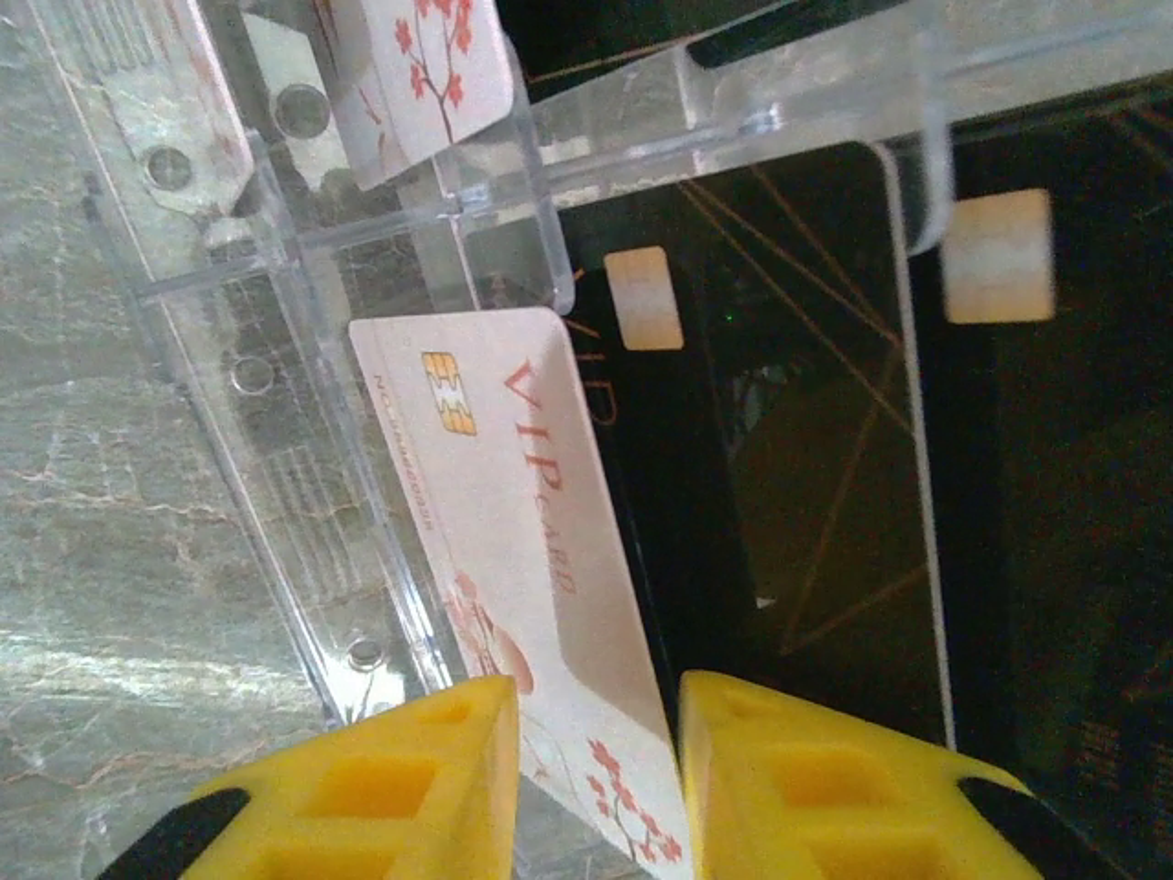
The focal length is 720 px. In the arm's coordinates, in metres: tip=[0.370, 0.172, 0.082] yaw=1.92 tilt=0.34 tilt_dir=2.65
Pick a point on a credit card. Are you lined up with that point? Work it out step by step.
Credit card: at (532, 495)
Spot straight below the gripper: (596, 703)
Offset right in the picture ~ -0.007 m
Offset up in the picture ~ 0.028 m
Picture right, in the arm's axes = (cos(yaw), sin(yaw)) = (cos(1.92), sin(1.92)) = (-0.342, 0.940)
Picture up, in the arm's axes = (-sin(yaw), cos(yaw)) = (-0.940, -0.342)
Move = offset right * picture right + offset up * picture up = -0.007 * (-0.342, 0.940) + 0.028 * (-0.940, -0.342) = (-0.024, -0.016) m
Target = tip + move = (0.370, 0.172) + (-0.024, -0.016) = (0.346, 0.156) m
Length of the move = sqrt((-0.024)**2 + (-0.016)**2) = 0.029 m
Lined up (within 0.02 m)? 0.029 >= 0.02, so no
